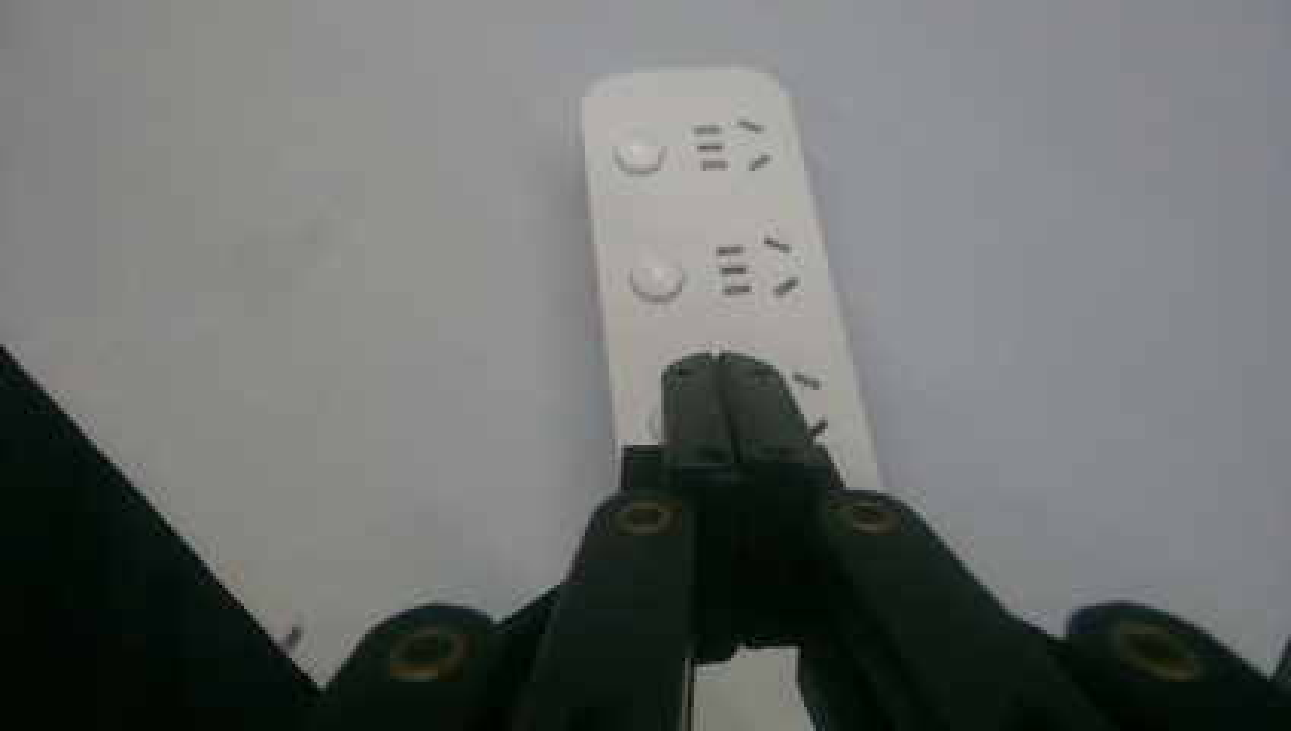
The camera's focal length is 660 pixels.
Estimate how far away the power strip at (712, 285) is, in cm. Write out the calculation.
Real size ≈ 6.6 cm
Edge pixels: (600, 299), (830, 272)
Size in the image = √((830 − 600)² + (299 − 272)²) = 232 px
Distance = focal length × real size ÷ size in the image = 660 × 6.6 ÷ 232 = 18.8 cm
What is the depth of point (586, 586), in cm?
6.0
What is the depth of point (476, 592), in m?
0.19
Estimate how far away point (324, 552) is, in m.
0.19
